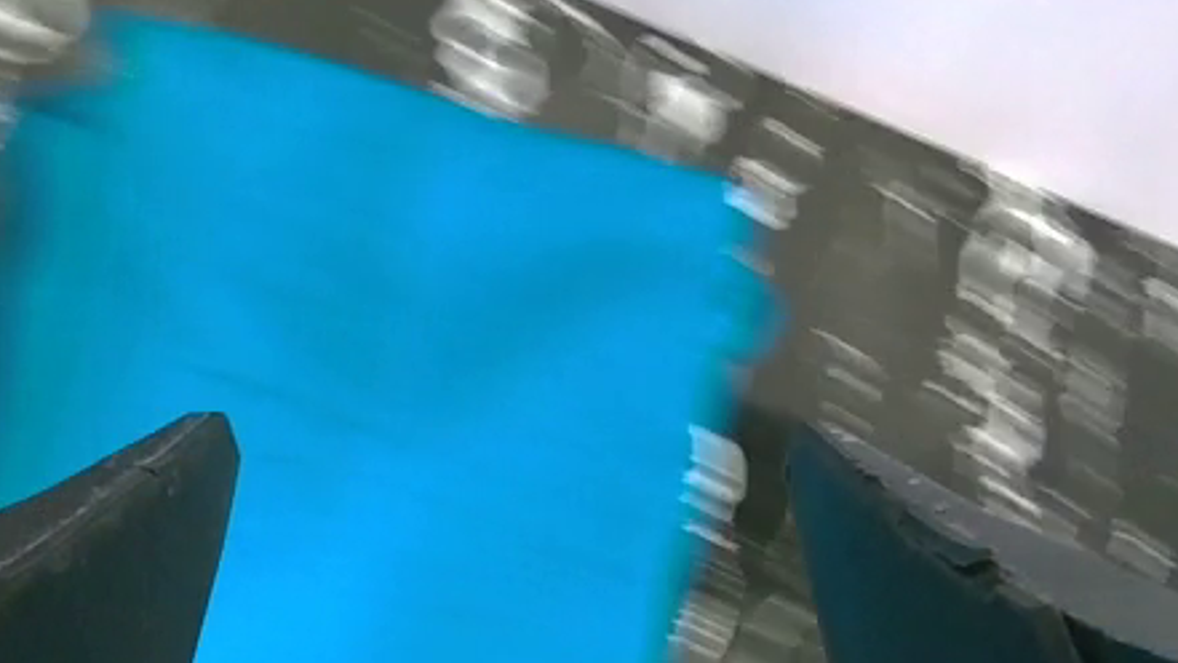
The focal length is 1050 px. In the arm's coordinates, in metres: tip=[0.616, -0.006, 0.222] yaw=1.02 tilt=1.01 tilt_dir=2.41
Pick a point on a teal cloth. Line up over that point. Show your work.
Teal cloth: at (460, 324)
Going straight down, the gripper lands at: (339, 443)
Error right in the picture: about 0.039 m
Error up in the picture: about 0.040 m
Picture right, in the arm's axes = (cos(yaw), sin(yaw)) = (cos(1.02), sin(1.02)) = (0.523, 0.852)
Picture up, in the arm's axes = (-sin(yaw), cos(yaw)) = (-0.852, 0.523)
Move = error right * picture right + error up * picture up = 0.039 * (0.523, 0.852) + 0.040 * (-0.852, 0.523) = (-0.014, 0.054) m
Goal = tip + move = (0.616, -0.006) + (-0.014, 0.054) = (0.602, 0.048) m
Length of the move = sqrt((-0.014)^2 + 0.054^2) = 0.056 m
Already lined up (within 0.02 m)? 0.056 >= 0.02, so no
